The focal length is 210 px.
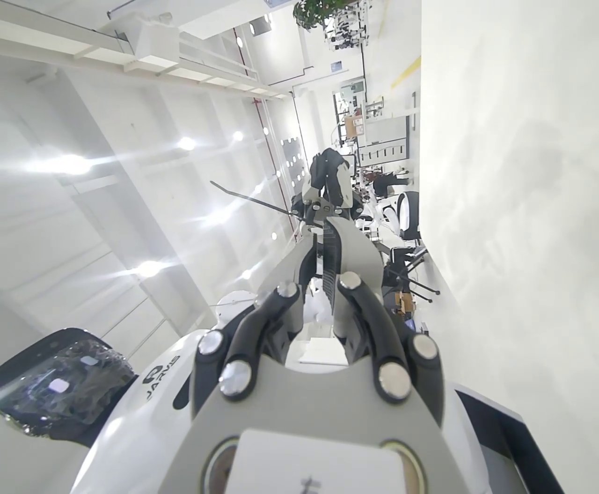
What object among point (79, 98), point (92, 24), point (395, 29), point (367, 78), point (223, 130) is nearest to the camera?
point (395, 29)

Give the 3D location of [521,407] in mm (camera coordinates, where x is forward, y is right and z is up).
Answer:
(225, 220, -191)

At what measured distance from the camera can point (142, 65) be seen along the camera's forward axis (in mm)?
5253

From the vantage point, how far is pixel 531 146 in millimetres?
181

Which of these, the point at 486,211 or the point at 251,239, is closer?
the point at 486,211

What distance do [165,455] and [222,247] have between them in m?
7.51

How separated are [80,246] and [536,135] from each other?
6807 mm

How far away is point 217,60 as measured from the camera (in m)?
6.95

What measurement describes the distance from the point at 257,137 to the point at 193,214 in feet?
13.50

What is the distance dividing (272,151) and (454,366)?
8.79 meters

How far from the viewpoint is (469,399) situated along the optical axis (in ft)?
1.34

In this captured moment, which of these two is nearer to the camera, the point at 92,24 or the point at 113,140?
the point at 92,24

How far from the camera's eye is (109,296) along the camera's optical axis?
470.7cm

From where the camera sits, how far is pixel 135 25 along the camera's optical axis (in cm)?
432.9

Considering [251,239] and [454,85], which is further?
[251,239]

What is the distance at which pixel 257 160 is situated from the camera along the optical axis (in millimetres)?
8517

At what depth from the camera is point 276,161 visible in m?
8.78

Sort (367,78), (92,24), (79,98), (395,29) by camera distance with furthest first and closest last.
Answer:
(367,78) > (79,98) > (92,24) > (395,29)

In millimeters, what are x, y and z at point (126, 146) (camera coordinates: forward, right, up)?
(5389, -4929, 2188)

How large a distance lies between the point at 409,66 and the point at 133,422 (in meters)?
3.92

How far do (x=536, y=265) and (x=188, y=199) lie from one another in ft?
24.63

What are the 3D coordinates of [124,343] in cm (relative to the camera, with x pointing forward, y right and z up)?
(480.5, -443.8, -258.3)

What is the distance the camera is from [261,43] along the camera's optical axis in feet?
23.28
